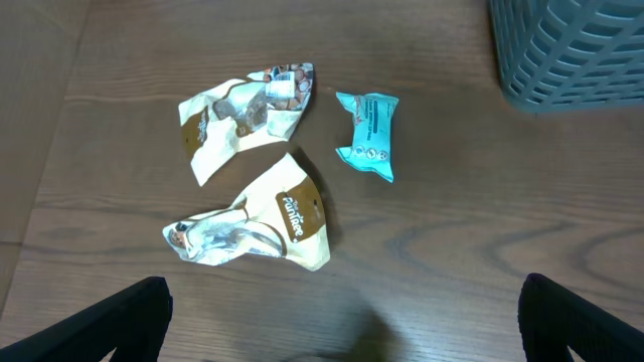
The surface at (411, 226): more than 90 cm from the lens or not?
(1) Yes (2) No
(2)
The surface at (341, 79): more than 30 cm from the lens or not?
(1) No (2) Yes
(2)
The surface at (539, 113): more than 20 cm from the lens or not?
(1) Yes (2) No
(1)
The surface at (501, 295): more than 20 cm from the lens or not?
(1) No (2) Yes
(2)
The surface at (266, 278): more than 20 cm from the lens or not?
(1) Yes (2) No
(1)
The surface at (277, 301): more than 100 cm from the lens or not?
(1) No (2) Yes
(1)
